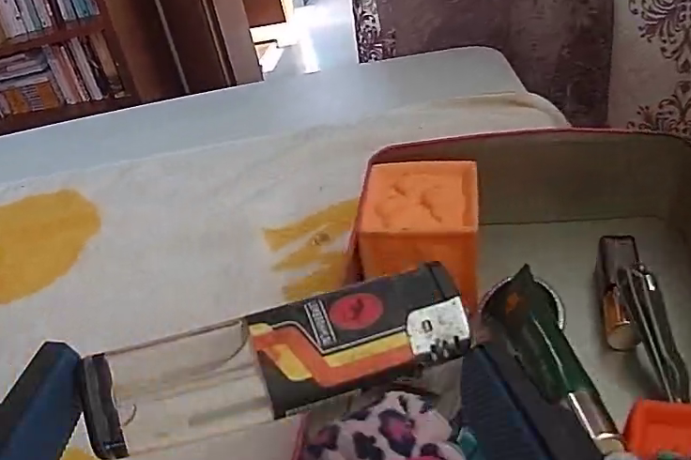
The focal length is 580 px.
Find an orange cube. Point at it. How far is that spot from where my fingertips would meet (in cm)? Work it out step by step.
Where the fingertips would meet: pixel (274, 355), depth ≈ 12.9 cm
Orange cube: pixel (420, 209), depth ≈ 25.5 cm
Forward = object depth - fingertip depth = 25.5 - 12.9 = 12.6 cm
Right of the fingertips ≈ 6.7 cm
Down from the fingertips ≈ -3.0 cm
Distance = √(forward² + right² + down²) = √(12.6² + 6.7² + (-3.0)²) = 14.6 cm
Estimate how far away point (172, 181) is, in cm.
44.5
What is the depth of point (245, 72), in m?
1.752
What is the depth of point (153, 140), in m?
0.529
